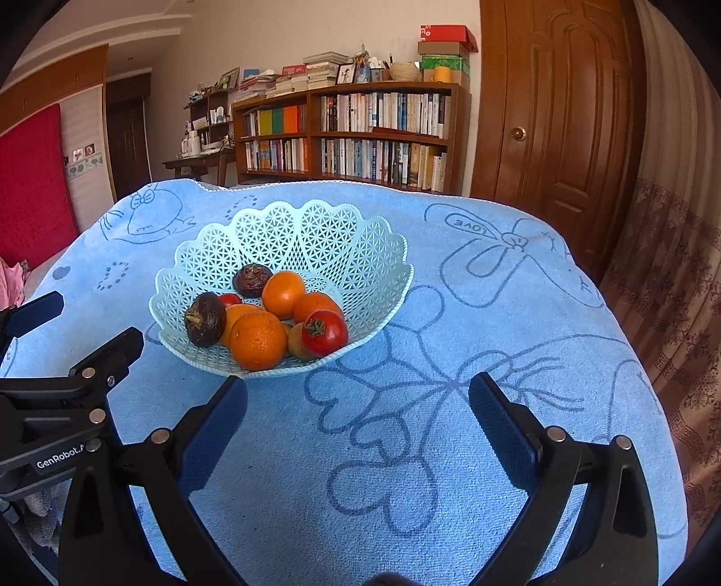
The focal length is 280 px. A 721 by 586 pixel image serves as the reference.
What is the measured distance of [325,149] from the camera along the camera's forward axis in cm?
142.9

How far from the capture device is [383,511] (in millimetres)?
116

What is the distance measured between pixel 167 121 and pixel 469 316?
4.43 metres

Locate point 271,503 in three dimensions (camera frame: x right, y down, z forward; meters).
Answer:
(-0.048, 0.113, 0.116)

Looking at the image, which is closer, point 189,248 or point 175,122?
point 189,248

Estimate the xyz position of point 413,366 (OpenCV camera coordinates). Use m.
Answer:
(0.040, 0.050, 0.195)

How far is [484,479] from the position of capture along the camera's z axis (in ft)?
0.41

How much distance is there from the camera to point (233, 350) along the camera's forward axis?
162 millimetres

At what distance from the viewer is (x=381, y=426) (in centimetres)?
16.0

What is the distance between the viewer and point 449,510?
11.2 cm

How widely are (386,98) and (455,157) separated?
1.473 feet

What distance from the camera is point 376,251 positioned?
0.839 ft

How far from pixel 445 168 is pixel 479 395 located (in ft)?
4.03

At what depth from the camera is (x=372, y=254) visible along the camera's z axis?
25.8cm

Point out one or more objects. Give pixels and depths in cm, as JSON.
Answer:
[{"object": "red tomato", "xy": [325, 332], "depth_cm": 14.9}]

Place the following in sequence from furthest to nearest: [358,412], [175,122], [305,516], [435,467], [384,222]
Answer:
1. [175,122]
2. [384,222]
3. [358,412]
4. [435,467]
5. [305,516]

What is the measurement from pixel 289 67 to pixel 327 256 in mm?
1615
